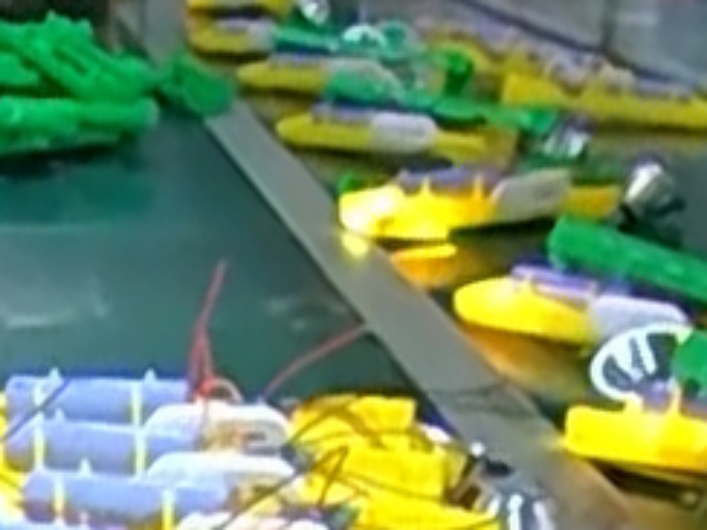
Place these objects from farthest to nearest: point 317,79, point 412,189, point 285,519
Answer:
point 317,79, point 412,189, point 285,519

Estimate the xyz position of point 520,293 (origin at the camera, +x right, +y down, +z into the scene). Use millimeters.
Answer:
(73, 13, 895)

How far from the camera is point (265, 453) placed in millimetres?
630

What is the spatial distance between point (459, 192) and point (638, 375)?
0.29m

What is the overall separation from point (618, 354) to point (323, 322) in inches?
5.49

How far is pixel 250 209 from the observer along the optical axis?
113.1 cm

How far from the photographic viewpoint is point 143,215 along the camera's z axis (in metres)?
1.19

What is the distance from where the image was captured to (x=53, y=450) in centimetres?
63.3

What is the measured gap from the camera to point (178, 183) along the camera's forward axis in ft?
4.06

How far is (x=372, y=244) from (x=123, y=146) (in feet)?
1.00

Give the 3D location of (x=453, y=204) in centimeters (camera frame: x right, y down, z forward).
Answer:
(5.2, -3.2, 106.7)

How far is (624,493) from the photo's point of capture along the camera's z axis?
0.69 metres

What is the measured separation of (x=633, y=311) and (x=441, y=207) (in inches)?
9.77

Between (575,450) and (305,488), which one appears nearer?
(305,488)

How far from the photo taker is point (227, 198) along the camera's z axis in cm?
117.3

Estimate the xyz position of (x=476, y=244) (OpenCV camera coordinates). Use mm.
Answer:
(66, -11, 1094)

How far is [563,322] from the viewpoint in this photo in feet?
2.85

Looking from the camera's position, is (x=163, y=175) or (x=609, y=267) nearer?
(x=609, y=267)

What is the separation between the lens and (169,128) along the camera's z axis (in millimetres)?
1349

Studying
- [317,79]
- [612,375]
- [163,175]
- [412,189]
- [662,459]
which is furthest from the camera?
[317,79]

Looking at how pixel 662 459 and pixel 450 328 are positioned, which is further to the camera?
pixel 450 328

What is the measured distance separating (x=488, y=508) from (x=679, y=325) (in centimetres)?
21.2

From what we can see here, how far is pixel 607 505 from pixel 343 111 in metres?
0.65
